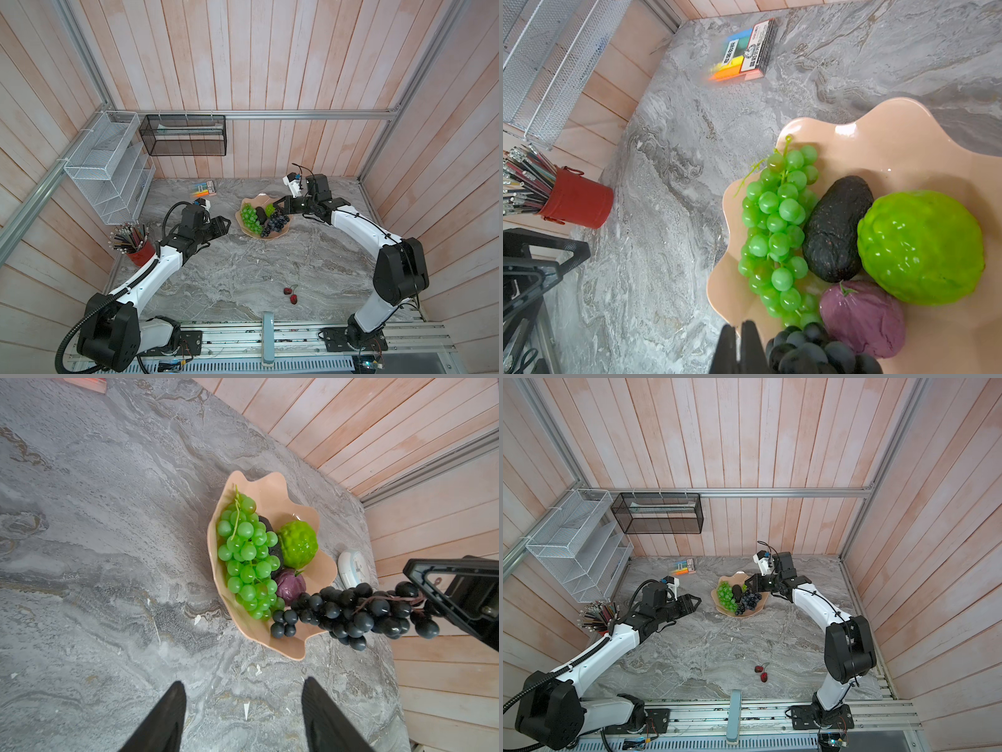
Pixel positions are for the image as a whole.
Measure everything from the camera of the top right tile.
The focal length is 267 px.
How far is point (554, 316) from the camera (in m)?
0.569
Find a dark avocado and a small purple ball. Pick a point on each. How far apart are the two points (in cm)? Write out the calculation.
Dark avocado: pixel (837, 228), depth: about 22.5 cm
Small purple ball: pixel (863, 318), depth: about 19.0 cm
Offset across the image: about 5.6 cm
Depth offset = 22.5 - 19.0 = 3.5 cm
Straight-line distance = sqrt(offset across the image^2 + depth offset^2) = sqrt(5.6^2 + 3.5^2) = 6.6 cm
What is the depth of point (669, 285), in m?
0.399
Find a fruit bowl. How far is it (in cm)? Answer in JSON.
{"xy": [989, 364], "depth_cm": 16.0}
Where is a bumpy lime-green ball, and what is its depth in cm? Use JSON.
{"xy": [920, 247], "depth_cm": 16.6}
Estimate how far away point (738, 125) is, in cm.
42.2
